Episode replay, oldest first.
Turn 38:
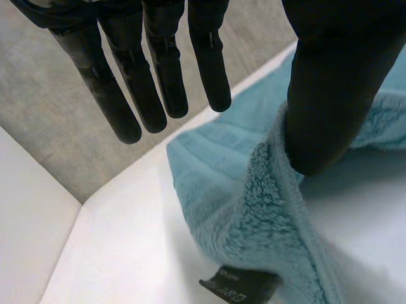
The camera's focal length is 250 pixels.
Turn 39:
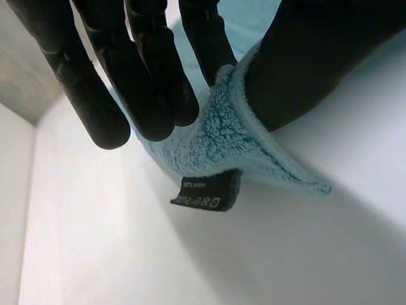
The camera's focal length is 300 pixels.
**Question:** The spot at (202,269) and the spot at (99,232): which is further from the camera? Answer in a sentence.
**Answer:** Between the spot at (202,269) and the spot at (99,232), the more distant from the lens is the spot at (99,232).

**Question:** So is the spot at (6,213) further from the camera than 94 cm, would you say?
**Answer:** No.

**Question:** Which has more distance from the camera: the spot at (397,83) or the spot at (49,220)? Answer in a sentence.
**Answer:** Of the spot at (49,220) and the spot at (397,83), the more distant from the viewpoint is the spot at (49,220).

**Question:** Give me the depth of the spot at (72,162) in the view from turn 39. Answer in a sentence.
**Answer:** Seen from the camera, the spot at (72,162) in the view from turn 39 lies at a depth of 42.3 cm.

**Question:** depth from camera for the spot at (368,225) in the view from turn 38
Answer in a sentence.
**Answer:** Looking through the camera, the spot at (368,225) in the view from turn 38 is about 14.9 cm away.

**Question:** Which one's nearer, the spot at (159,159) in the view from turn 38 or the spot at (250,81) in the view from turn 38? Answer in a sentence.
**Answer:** Between the spot at (250,81) in the view from turn 38 and the spot at (159,159) in the view from turn 38, the nearer to the camera turns out to be the spot at (159,159) in the view from turn 38.

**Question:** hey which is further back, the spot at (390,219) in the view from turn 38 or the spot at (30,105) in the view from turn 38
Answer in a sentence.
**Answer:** When the spot at (390,219) in the view from turn 38 and the spot at (30,105) in the view from turn 38 are compared by camera distance, the farther is the spot at (30,105) in the view from turn 38.

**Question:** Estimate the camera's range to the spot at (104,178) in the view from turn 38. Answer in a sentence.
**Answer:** The range from the camera to the spot at (104,178) in the view from turn 38 is 63.7 cm.

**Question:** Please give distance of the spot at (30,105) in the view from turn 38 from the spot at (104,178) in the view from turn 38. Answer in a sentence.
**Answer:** Taking depth into account, the spot at (30,105) in the view from turn 38 and the spot at (104,178) in the view from turn 38 are 23.3 cm apart.

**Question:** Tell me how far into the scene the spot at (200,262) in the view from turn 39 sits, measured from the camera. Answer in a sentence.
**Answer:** The range from the camera to the spot at (200,262) in the view from turn 39 is 21.0 cm.

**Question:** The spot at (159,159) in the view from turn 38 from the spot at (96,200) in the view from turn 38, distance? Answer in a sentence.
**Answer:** The direct distance between the spot at (159,159) in the view from turn 38 and the spot at (96,200) in the view from turn 38 works out to 18.2 cm.

